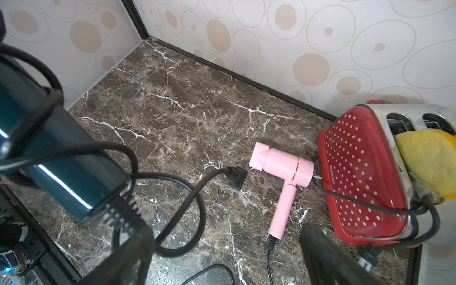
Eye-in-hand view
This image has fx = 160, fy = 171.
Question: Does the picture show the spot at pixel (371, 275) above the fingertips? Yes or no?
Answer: No

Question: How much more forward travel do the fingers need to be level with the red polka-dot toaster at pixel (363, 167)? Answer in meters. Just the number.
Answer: 0.189

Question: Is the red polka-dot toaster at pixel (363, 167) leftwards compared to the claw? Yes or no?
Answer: No

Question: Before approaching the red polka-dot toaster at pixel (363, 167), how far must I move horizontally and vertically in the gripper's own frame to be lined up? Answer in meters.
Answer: right 0.256, down 0.088

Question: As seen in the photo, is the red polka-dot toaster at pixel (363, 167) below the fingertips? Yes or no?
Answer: No

